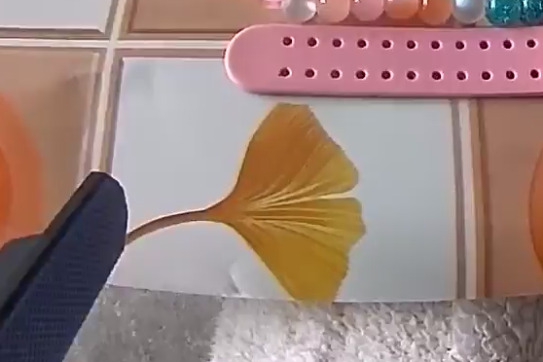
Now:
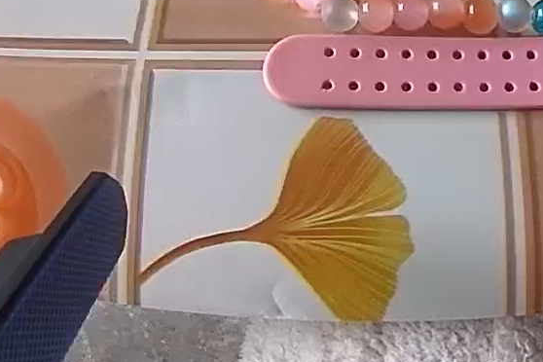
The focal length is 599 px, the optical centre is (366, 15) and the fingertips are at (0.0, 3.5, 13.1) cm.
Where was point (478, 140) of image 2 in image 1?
[430, 127]
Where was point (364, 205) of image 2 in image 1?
[318, 188]
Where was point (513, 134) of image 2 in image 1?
[465, 121]
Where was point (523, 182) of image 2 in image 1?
[474, 168]
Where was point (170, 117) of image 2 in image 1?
[137, 102]
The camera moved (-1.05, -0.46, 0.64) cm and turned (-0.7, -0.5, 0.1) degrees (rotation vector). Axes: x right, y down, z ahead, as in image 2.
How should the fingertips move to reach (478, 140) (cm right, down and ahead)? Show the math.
Match in image 1: (430, 127)
Lens distortion: small
Corrected for the turn = (430, 127) rotated by (0.7, 0.5, -0.1) degrees = (435, 119)
Disparity in x = 435 - 478 = -43 px
Pixels from centre = 435 - 366 = 69 px
Depth = (focal length × move right - pixels from centre × move ahead) / disparity = (599 × (-1.05) - 69 × 0.64) / (-43) = (-628.95 - 44.16) / (-43) = -673.11 / (-43) = 15.7 cm
Right of the camera = (x - centre x) × depth / focal length = (478 - 366) × 15.7 / 599 = 2.9 cm
Down from the camera = (y - centre y) × depth / focal length = (140 - 15) × 15.7 / 599 = 3.3 cm
From the fingertips = (right, down, depth) - fingertips = (2.9, 3.3, 15.7) - (0.0, 3.5, 13.1) = (2.9, -0.2, 2.6) cm
Would closing now pinch that exact spot? no
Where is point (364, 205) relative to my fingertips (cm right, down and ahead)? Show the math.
Match in image 1: (318, 188)
Lens distortion: small
Corrected for the turn = (318, 188) rotated by (0.7, 0.5, -0.1) degrees = (324, 180)
Disparity in x = 324 - 364 = -40 px
Pixels from centre = 324 - 366 = -42 px
Depth = (focal length × move right - pixels from centre × move ahead) / disparity = (599 × (-1.05) - (-42) × 0.64) / (-40) = (-628.95 - (-26.88)) / (-40) = -602.07 / (-40) = 15.1 cm
Right of the camera ≈ 0.0 cm
Down from the camera ≈ 5.0 cm
From the fingertips = (right, down, depth) - fingertips = (0.0, 5.0, 15.1) - (0.0, 3.5, 13.1) = (0.0, 1.5, 2.0) cm
Would closing now pinch that exact spot? no
